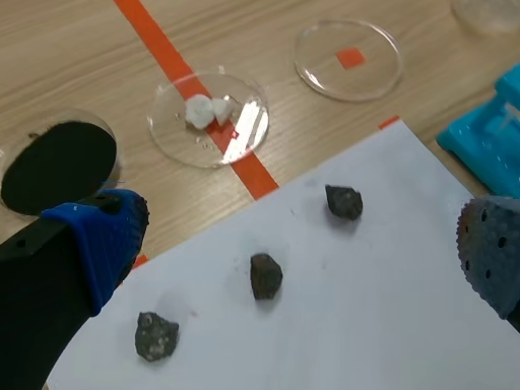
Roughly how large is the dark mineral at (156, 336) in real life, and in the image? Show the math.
Actual size ≈ 2.5 cm
Endpoints: (152, 360), (160, 316)
Apparent size = sqrt((160 - 152)^2 + (360 - 316)^2) = 45 px
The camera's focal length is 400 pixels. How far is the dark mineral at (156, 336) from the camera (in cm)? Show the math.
Depth = focal length * actual size / apparent size = 400 * 2.5 / 45 = 22.2 cm
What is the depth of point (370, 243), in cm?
26.6
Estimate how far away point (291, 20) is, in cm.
35.9
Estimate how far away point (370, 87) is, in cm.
32.7
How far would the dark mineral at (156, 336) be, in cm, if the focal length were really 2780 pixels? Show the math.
Depth = focal length * actual size / apparent size = 2780 * 2.5 / 45 = 154.4 cm
